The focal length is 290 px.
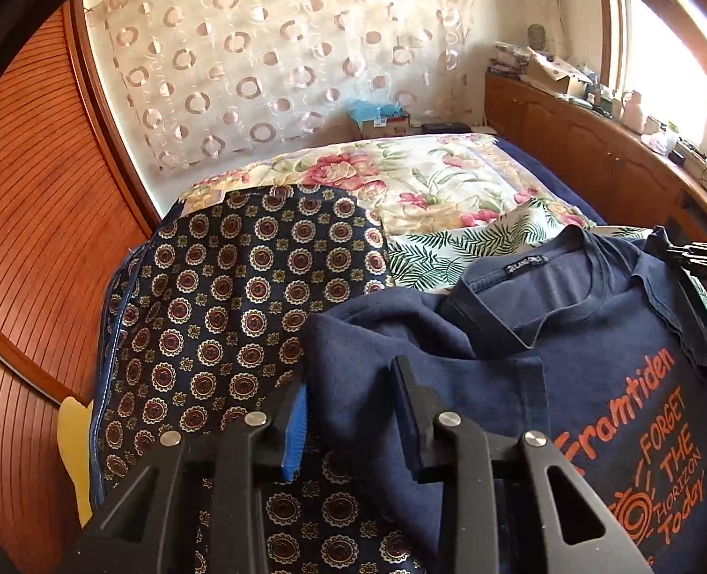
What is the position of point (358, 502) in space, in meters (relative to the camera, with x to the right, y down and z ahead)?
(0.002, 0.085, 0.090)

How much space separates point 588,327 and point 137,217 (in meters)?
1.147

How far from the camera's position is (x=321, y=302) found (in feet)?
0.524

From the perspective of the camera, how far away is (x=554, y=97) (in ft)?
3.387

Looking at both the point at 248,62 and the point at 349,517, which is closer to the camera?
the point at 349,517

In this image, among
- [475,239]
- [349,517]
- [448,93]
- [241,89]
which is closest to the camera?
[349,517]

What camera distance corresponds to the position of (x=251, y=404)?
0.384 ft

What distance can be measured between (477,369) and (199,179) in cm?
198.2

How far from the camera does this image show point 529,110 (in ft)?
4.175

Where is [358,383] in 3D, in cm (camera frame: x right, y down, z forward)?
(0.2, 3.7, 10.6)

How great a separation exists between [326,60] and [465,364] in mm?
1791

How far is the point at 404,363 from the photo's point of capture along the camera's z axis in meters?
0.106

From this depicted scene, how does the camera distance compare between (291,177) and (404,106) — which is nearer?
(291,177)

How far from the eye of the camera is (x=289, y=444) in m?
0.068

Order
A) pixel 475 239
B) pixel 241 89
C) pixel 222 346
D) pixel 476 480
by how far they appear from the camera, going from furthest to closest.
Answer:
pixel 241 89 > pixel 475 239 > pixel 222 346 > pixel 476 480

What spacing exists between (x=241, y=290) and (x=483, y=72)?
2.197m

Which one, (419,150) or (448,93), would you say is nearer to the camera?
(419,150)

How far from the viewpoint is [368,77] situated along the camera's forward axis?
55.96 inches

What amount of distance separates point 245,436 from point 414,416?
1.85 inches

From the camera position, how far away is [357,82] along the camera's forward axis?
143.7 centimetres

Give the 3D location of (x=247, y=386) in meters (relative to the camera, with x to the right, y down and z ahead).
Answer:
(-0.050, 0.047, 0.125)

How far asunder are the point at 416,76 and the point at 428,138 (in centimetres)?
75.3

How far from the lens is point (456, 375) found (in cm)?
16.8
